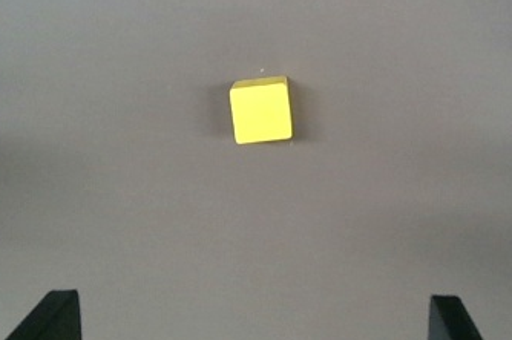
Is the yellow block at (x=259, y=100) leftwards compared to the claw? Yes
The yellow block at (x=259, y=100): how far in front of the fingers, along the direction the hand points in cm? No need to be exact. About 35 centimeters
